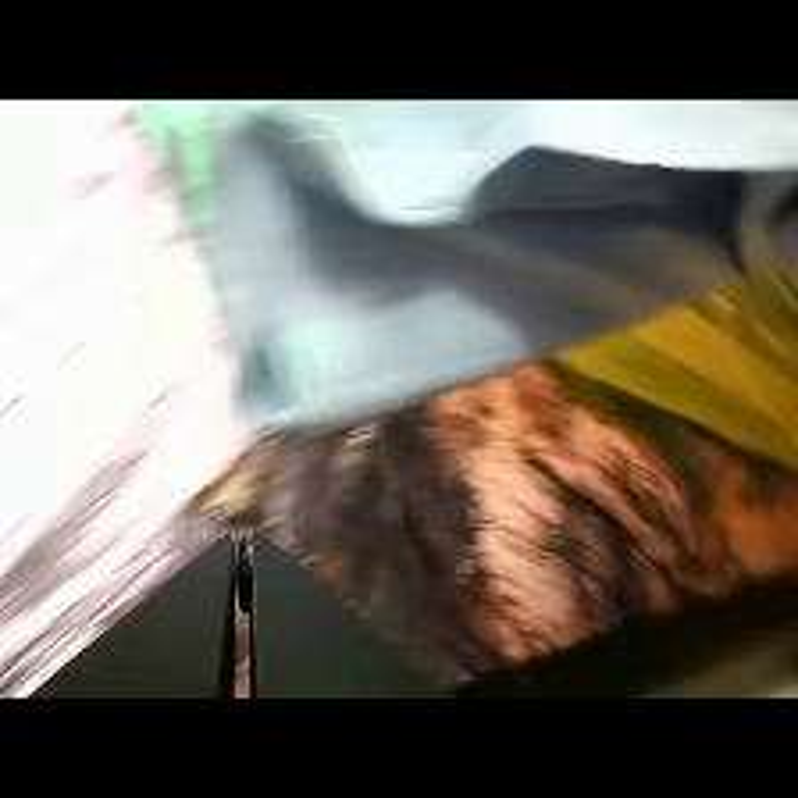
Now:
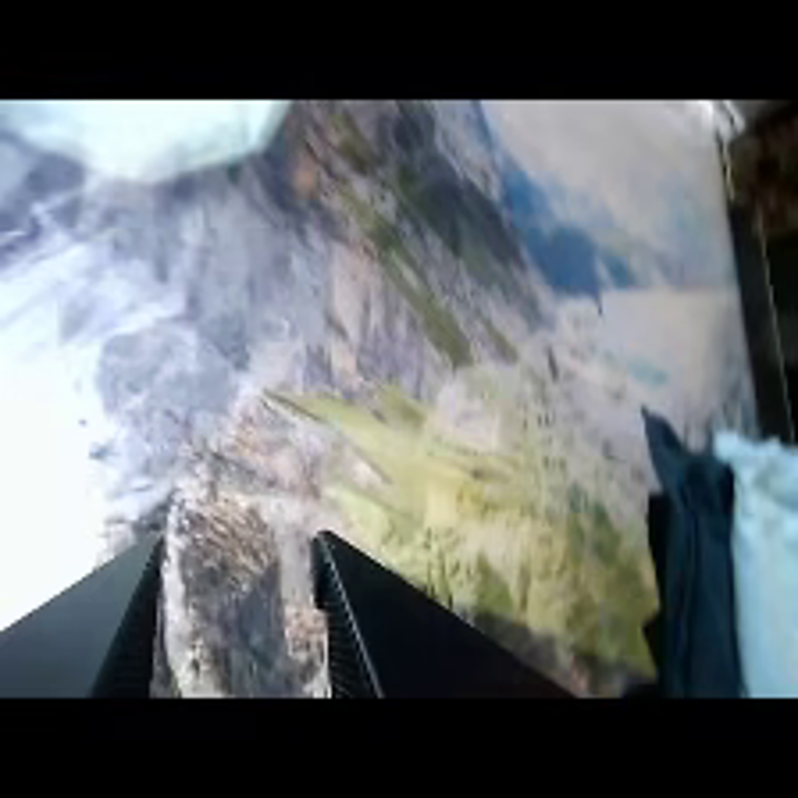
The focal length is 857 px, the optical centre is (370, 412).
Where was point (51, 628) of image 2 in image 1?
on the gripper
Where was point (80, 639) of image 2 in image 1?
on the gripper
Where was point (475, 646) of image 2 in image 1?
on the gripper
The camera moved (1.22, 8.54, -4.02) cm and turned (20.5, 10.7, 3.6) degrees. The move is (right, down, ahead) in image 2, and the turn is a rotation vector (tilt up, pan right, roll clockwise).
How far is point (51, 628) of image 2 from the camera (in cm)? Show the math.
Same point in image 1: it moves with the camera, so can't triangulate
Estimated depth ≈ 11.4 cm
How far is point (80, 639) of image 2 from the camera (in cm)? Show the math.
Same point in image 1: it moves with the camera, so can't triangulate
Estimated depth ≈ 11.2 cm
